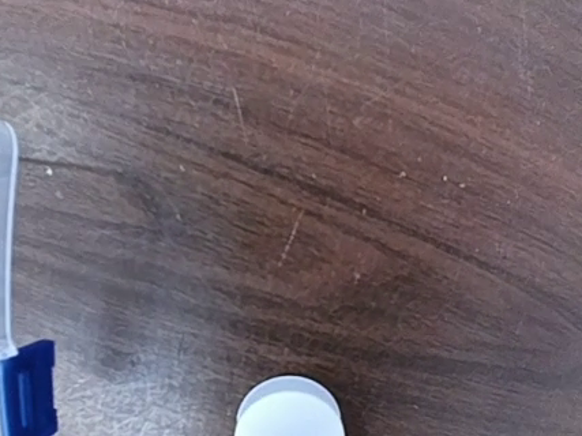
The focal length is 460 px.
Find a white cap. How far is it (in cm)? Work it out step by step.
Pixel: (288, 421)
Edge pixels: (235, 433), (344, 433)
Size in pixels = 344 - 235 = 109 px
Real size: about 2.8 cm
Depth = focal length * real size / size in pixels = 460 * 2.8 / 109 = 11.8 cm
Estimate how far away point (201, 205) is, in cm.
11.9
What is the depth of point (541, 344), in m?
0.125
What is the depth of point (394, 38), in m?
0.115
